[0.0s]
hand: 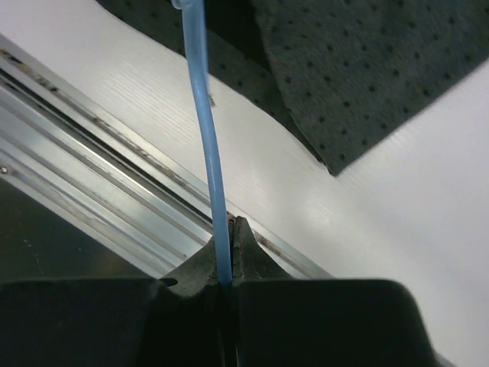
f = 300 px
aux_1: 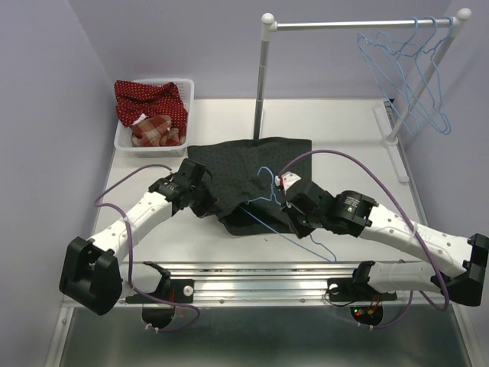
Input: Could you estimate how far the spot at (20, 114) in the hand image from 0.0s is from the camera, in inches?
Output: 11.9 inches
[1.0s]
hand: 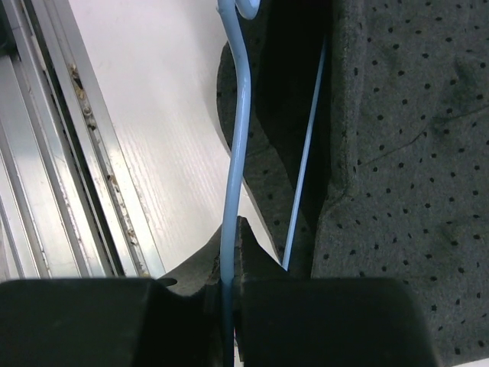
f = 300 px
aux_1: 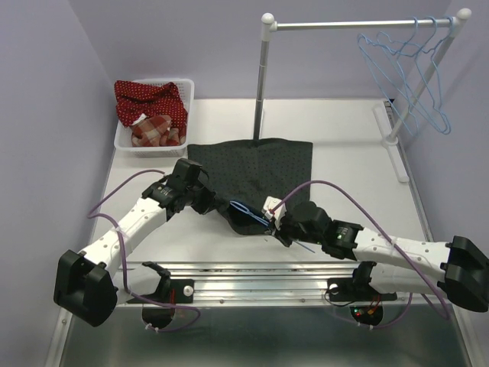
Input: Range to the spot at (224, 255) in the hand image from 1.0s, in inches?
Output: 3.6 inches
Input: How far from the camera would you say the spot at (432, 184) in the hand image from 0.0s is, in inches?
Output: 11.6 inches
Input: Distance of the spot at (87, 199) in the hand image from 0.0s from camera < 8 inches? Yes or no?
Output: No
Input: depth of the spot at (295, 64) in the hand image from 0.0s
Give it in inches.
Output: 9.8 inches
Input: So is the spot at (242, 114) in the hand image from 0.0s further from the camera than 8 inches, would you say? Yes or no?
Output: Yes
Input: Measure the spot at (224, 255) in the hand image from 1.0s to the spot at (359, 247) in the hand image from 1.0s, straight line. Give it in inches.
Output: 6.2 inches
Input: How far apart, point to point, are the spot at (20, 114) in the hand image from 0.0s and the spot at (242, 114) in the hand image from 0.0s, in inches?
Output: 8.8 inches
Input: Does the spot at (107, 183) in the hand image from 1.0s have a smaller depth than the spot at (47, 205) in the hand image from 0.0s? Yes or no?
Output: Yes
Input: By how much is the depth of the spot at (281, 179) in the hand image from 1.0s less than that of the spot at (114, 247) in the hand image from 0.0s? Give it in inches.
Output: 3.9 inches
